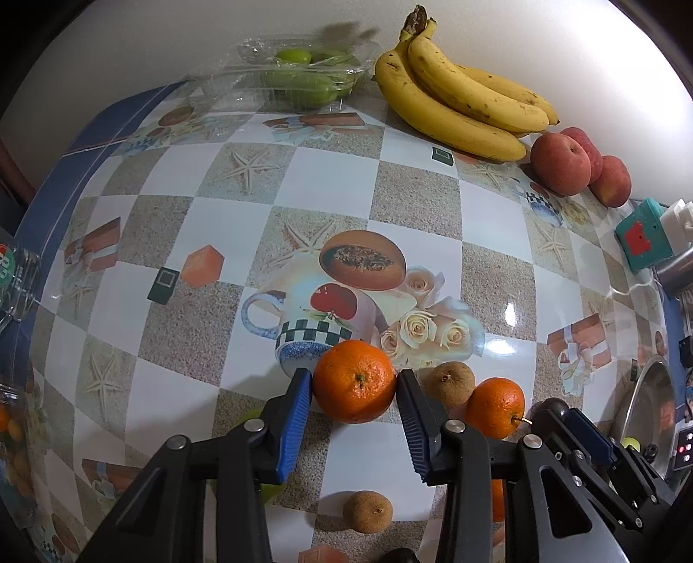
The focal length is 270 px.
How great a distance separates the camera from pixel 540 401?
5.72 inches

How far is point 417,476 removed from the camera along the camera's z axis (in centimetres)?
12.7

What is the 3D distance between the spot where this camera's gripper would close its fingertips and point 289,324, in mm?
46

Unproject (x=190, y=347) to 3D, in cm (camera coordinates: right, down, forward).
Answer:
(-9.7, 2.6, 13.8)

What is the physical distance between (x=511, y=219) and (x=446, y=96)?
0.128 m

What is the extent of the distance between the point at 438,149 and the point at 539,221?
11.5cm

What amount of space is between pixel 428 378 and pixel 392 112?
10.11 inches

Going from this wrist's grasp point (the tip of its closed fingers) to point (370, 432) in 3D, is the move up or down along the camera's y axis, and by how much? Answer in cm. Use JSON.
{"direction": "down", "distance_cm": 3.5}

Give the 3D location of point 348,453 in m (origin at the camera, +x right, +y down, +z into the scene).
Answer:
(-0.002, 0.081, 0.129)

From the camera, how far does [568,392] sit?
0.486 ft

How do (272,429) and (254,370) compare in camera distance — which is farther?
(254,370)

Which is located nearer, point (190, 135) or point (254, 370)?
point (254, 370)

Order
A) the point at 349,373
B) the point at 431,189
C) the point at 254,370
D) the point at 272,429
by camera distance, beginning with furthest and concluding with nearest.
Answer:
the point at 431,189 > the point at 254,370 > the point at 349,373 > the point at 272,429

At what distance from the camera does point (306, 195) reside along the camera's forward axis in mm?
174

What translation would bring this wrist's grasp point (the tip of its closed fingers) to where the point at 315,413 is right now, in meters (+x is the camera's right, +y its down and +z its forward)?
(-0.019, 0.024, 0.004)

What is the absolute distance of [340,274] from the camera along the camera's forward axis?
0.523 feet

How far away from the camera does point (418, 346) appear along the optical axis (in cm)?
15.1

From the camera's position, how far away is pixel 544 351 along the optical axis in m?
0.155

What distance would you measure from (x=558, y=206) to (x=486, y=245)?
0.141 meters

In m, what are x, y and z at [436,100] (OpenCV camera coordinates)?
(0.080, -0.191, 0.184)

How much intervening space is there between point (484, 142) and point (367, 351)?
219mm

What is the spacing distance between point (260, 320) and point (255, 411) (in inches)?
2.05

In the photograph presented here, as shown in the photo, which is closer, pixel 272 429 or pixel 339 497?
pixel 272 429

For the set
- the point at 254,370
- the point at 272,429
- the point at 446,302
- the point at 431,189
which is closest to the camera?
the point at 272,429

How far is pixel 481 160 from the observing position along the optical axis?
211 mm

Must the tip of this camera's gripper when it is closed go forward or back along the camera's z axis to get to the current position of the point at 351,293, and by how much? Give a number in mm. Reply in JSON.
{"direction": "forward", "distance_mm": 26}

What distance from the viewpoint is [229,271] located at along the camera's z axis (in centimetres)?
15.4
